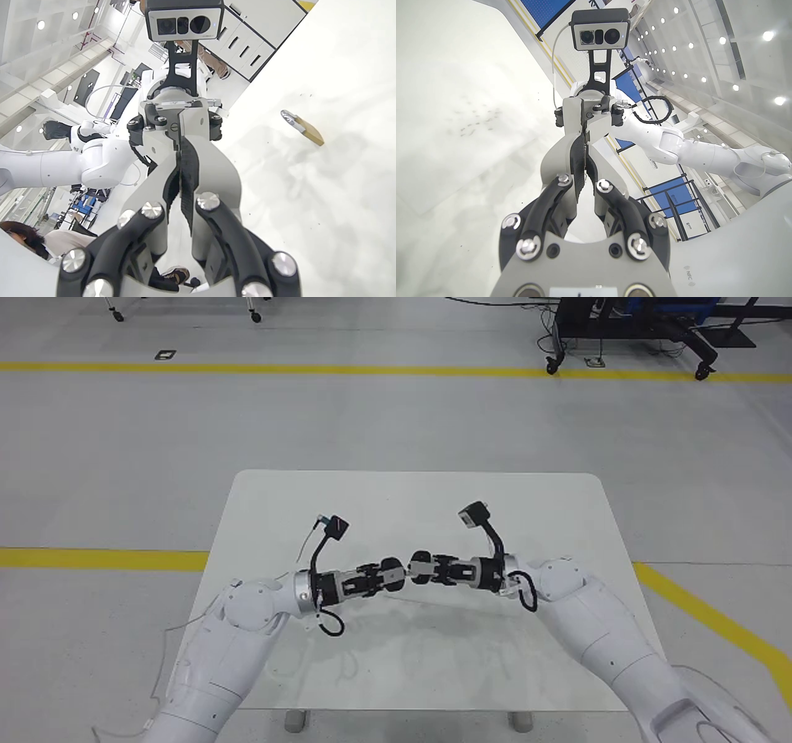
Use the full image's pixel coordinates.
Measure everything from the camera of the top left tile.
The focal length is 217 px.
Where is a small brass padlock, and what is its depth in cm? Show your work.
Pixel: (305, 128)
Edges: (281, 110), (324, 142)
Span in the image = √((324 − 281)² + (142 − 110)²) = 54 px
Physical span ≈ 6.9 cm
Distance = focal length × physical span ÷ span in the image = 217 × 6.9 ÷ 54 = 27.7 cm
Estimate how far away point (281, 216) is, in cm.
29.0
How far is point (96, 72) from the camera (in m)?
6.201
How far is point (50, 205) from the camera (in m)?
5.117
